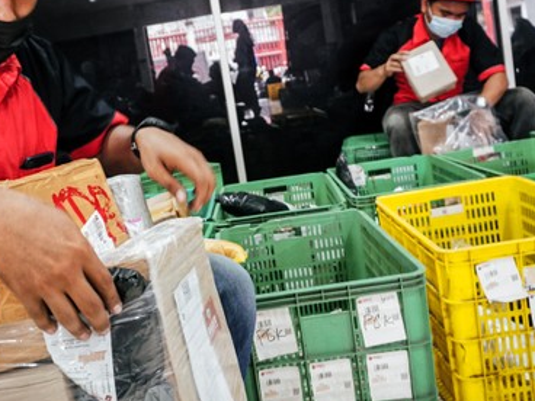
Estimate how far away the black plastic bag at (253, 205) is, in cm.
220.9
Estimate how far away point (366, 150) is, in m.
3.258
